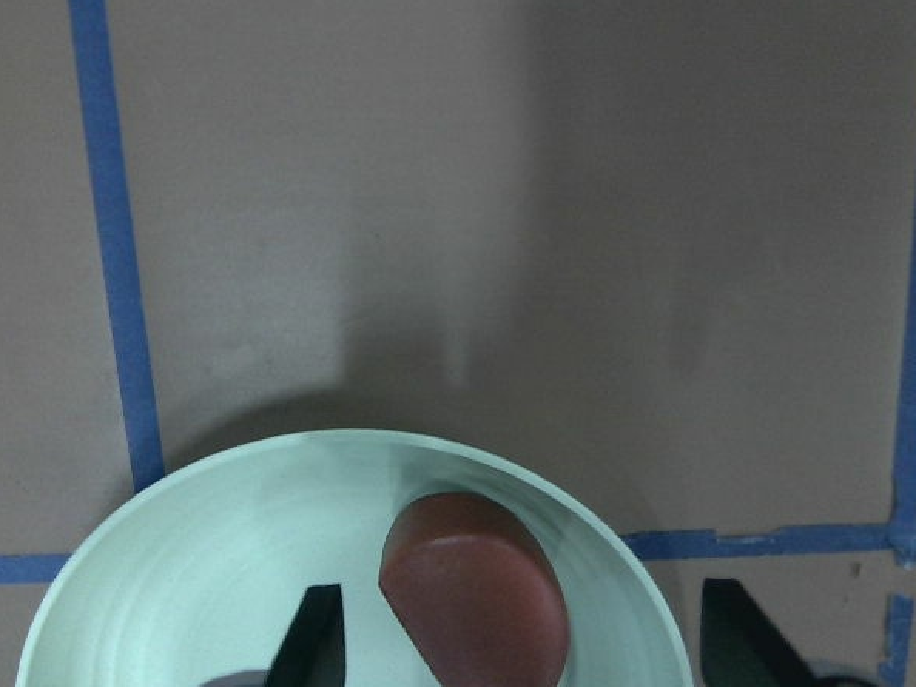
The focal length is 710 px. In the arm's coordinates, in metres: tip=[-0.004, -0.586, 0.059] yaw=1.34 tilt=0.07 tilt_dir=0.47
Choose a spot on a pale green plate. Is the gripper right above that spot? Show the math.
Pale green plate: at (179, 593)
Spot straight below the gripper: (508, 563)
Offset right in the picture ≈ -0.098 m
Offset up in the picture ≈ -0.023 m
Picture right, in the arm's axes = (cos(yaw), sin(yaw)) = (cos(1.34), sin(1.34)) = (0.229, 0.973)
Picture up, in the arm's axes = (-sin(yaw), cos(yaw)) = (-0.973, 0.229)
Move = offset right × picture right + offset up × picture up = -0.098 × (0.229, 0.973) + (-0.023) × (-0.973, 0.229) = (0.000, -0.101) m
Goal = tip + move = (-0.004, -0.586) + (0.000, -0.101) = (-0.004, -0.687) m
Distance to move = √(0.000² + (-0.101)²) = 0.101 m
Lined up (within 0.02 m)? 0.101 ≥ 0.02, so no
